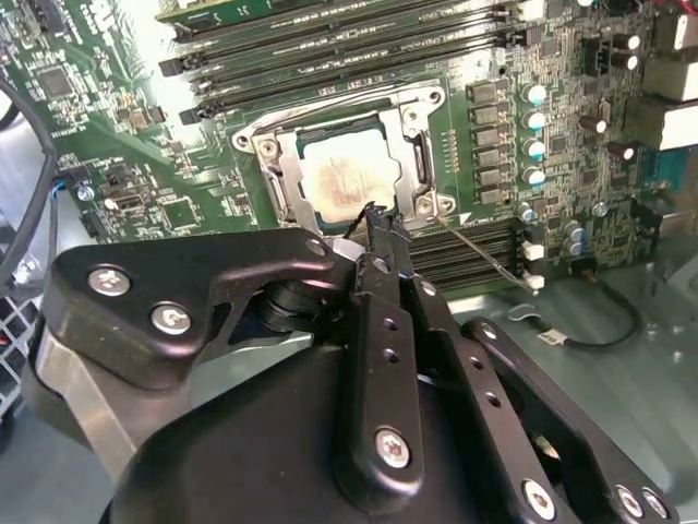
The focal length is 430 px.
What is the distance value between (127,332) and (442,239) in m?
0.194

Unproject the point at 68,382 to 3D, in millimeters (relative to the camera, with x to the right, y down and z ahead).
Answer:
(-45, 20, 69)

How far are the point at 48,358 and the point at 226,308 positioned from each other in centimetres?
3.3

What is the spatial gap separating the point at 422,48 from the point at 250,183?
0.341ft

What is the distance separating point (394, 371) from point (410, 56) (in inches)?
6.26

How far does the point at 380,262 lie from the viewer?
5.00 inches

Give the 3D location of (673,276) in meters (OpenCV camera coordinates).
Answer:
(0.152, 0.008, 0.200)

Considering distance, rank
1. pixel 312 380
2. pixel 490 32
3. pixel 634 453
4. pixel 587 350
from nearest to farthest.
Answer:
pixel 312 380 < pixel 634 453 < pixel 490 32 < pixel 587 350

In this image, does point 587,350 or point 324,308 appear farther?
point 587,350

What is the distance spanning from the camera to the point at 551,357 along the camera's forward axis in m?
0.215

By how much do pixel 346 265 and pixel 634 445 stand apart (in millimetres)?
141

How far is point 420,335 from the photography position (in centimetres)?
10.7

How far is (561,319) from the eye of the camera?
0.757ft

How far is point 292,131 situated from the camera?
7.97 inches

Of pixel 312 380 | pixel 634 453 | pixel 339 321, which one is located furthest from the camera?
pixel 634 453

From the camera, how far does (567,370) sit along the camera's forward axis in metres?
0.206

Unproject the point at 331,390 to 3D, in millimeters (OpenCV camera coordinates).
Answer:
(-3, 23, 76)

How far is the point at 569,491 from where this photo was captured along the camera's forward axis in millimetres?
85

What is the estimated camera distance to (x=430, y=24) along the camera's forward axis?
0.184m

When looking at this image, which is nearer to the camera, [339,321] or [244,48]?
[339,321]

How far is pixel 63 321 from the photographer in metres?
0.065

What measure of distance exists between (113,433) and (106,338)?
0.55 inches

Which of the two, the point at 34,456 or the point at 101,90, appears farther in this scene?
the point at 34,456
